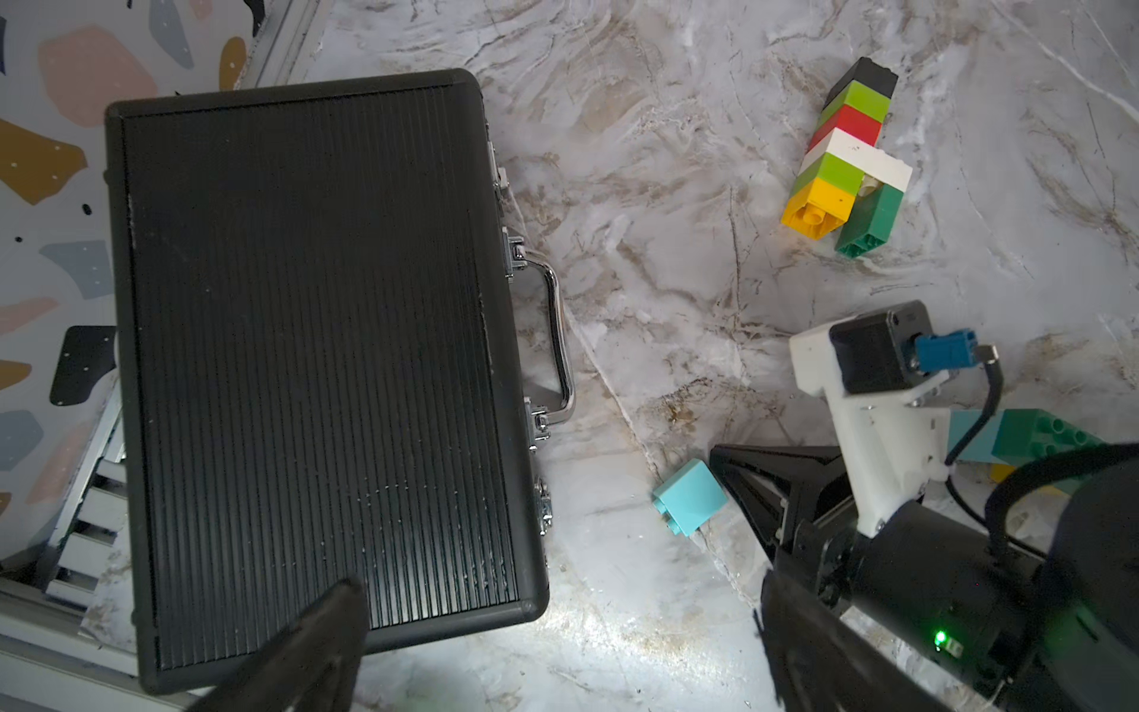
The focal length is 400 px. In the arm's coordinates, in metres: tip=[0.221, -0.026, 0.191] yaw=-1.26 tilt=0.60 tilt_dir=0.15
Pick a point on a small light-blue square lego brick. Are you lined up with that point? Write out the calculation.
Small light-blue square lego brick: at (690, 496)
Spot straight below the gripper: (538, 495)
Offset right in the image ≈ 0.104 m
Offset up in the image ≈ -0.009 m
Image right, in the arm's axes = (cos(yaw), sin(yaw)) = (cos(-1.26), sin(-1.26)) = (0.306, -0.952)
Image up, in the arm's axes = (-sin(yaw), cos(yaw)) = (0.952, 0.306)
Move = offset right × image right + offset up × image up = 0.104 × (0.306, -0.952) + (-0.009) × (0.952, 0.306) = (0.023, -0.102) m
Target = tip + move = (0.221, -0.026) + (0.023, -0.102) = (0.244, -0.128) m
Length of the move = √(0.023² + (-0.102)²) = 0.105 m
Lined up (within 0.02 m)? 0.105 ≥ 0.02, so no
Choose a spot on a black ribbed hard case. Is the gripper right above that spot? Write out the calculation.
Black ribbed hard case: at (309, 345)
Spot straight below the gripper: (538, 495)
Offset right in the image ≈ -0.122 m
Offset up in the image ≈ 0.077 m
Image right, in the arm's axes = (cos(yaw), sin(yaw)) = (cos(-1.26), sin(-1.26)) = (0.306, -0.952)
Image up, in the arm's axes = (-sin(yaw), cos(yaw)) = (0.952, 0.306)
Move = offset right × image right + offset up × image up = -0.122 × (0.306, -0.952) + 0.077 × (0.952, 0.306) = (0.036, 0.140) m
Target = tip + move = (0.221, -0.026) + (0.036, 0.140) = (0.257, 0.114) m
Length of the move = √(0.036² + 0.140²) = 0.145 m
Lined up (within 0.02 m)? 0.145 ≥ 0.02, so no
